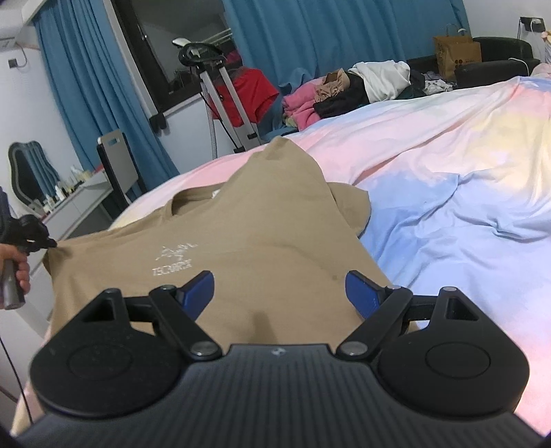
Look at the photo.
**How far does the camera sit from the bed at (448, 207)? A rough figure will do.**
0.24 m

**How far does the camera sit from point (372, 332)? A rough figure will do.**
0.06 m

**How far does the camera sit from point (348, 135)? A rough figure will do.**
0.42 m

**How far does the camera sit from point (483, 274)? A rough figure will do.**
0.16 m

